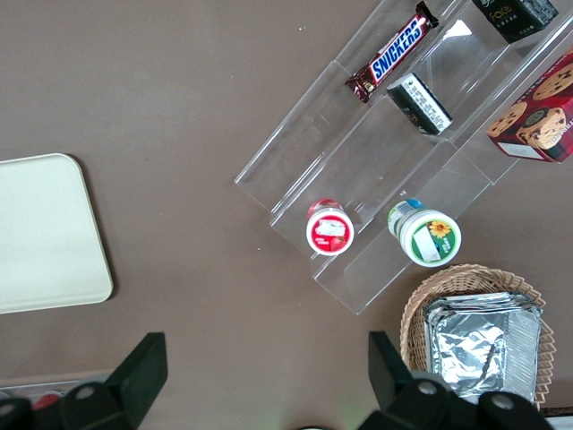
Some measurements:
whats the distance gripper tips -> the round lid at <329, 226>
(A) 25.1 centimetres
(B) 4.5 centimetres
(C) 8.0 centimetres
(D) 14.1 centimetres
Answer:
A
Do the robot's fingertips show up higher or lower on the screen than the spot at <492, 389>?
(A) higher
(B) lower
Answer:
A
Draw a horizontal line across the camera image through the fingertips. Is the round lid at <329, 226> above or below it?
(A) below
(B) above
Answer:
B
